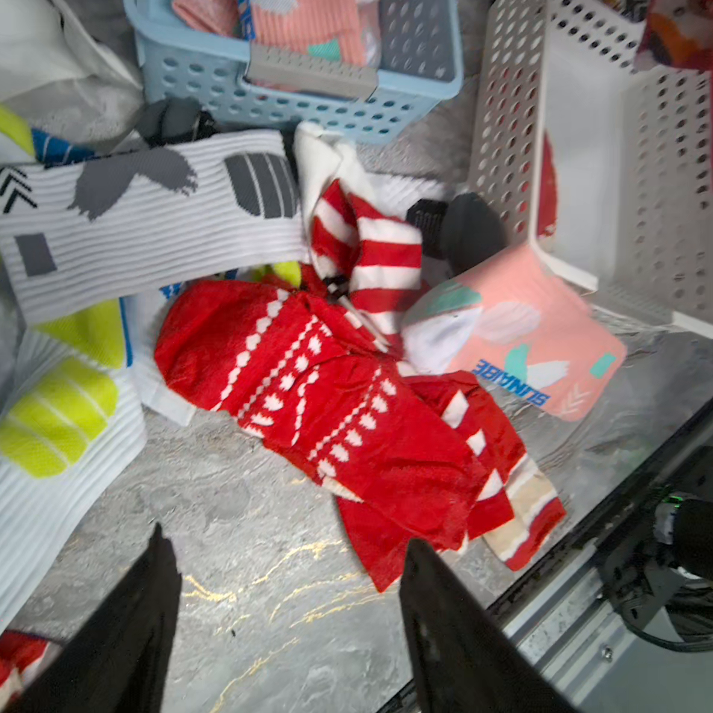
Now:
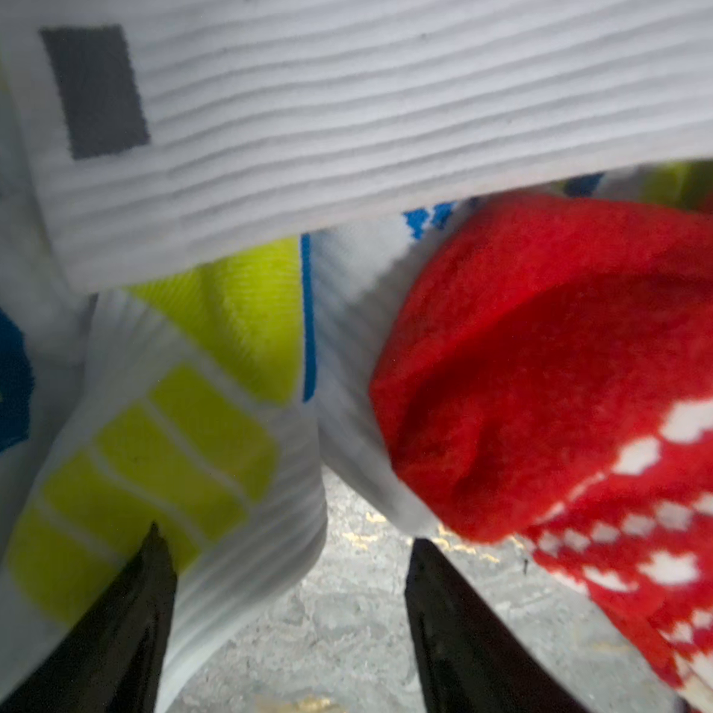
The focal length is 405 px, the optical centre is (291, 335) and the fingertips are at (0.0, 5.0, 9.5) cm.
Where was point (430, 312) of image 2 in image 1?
[173, 323]
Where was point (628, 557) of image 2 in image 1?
[259, 402]
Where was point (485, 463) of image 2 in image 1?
[198, 373]
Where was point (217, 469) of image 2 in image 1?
[92, 399]
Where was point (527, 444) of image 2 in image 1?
[210, 361]
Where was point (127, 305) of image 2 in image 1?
[40, 335]
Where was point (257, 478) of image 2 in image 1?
[109, 404]
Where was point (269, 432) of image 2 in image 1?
[114, 381]
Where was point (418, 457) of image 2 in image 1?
[175, 376]
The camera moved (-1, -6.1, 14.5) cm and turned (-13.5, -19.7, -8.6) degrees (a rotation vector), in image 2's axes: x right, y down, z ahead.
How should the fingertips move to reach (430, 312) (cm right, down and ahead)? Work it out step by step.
Same point in image 1: (173, 323)
Lens distortion: small
Without the rotation = (173, 323) rotated by (13.5, 19.7, 8.6) degrees = (324, 219)
Parallax in x = 324 - 430 = -106 px
Pixels from centre = 324 - 291 = 33 px
Depth = (focal length * move right - pixels from centre * move ahead) / parallax = (405 * (-1) - 33 * 14.5) / (-106) = (-405 - 478.5) / (-106) = -883.5 / (-106) = 8.3 cm
Right of the camera = (x - centre x) * depth / focal length = (430 - 291) * 8.3 / 405 = 2.8 cm
Down from the camera = (y - centre y) * depth / focal length = (312 - 335) * 8.3 / 405 = -0.5 cm
From the fingertips = (right, down, depth) - fingertips = (2.8, -0.5, 8.3) - (0.0, 5.0, 9.5) = (2.8, -5.5, -1.2) cm
Between the fingers? no
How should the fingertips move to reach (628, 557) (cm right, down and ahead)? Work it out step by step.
Same point in image 1: (259, 402)
Lens distortion: small
Without the rotation = (259, 402) rotated by (13.5, 19.7, 8.6) degrees = (398, 311)
Parallax in y = 311 - 557 = -246 px
Pixels from centre = 311 - 335 = -24 px
Depth = (focal length * move down - pixels from centre * move ahead) / parallax = (405 * (-6.1) - (-24) * 14.5) / (-246) = (-2470.5 - (-348)) / (-246) = -2122.5 / (-246) = 8.6 cm
Right of the camera ~ 7.2 cm
Down from the camera ~ 4.4 cm
From the fingertips = (right, down, depth) - fingertips = (7.2, 4.4, 8.6) - (0.0, 5.0, 9.5) = (7.2, -0.6, -0.9) cm
Between the fingers? no
